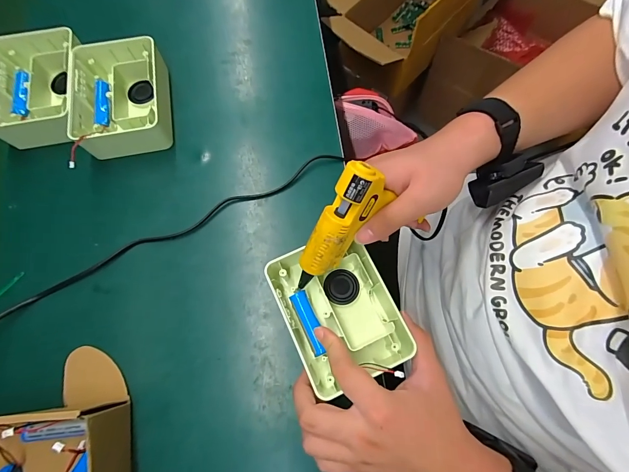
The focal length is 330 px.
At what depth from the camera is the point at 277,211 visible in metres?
0.404

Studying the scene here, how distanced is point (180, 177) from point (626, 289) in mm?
448

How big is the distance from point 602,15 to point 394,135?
36.8 cm

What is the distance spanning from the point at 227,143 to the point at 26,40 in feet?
0.982

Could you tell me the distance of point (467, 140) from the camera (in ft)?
1.008

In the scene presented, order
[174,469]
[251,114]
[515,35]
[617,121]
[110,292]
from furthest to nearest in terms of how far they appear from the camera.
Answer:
1. [515,35]
2. [251,114]
3. [110,292]
4. [174,469]
5. [617,121]

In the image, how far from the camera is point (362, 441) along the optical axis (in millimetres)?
277

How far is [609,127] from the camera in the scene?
0.266 meters

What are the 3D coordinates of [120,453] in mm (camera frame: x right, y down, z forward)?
(-177, 198, 299)

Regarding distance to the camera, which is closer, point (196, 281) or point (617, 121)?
point (617, 121)

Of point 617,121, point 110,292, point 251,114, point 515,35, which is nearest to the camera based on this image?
point 617,121

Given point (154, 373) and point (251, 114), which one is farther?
point (251, 114)

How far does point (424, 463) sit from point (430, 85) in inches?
45.08

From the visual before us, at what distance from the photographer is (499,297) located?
1.065ft

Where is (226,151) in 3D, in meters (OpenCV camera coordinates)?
(-0.116, -0.111, 0.432)

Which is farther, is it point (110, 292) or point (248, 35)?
point (248, 35)

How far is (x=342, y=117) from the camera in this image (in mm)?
647

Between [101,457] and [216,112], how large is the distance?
1.294 ft

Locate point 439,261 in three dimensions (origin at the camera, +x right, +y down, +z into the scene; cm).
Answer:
(15.9, 3.2, 41.6)

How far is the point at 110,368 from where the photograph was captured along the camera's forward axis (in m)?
0.350

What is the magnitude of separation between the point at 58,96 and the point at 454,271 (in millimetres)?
563

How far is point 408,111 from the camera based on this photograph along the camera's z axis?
1.210m

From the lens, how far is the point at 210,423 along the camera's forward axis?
332mm
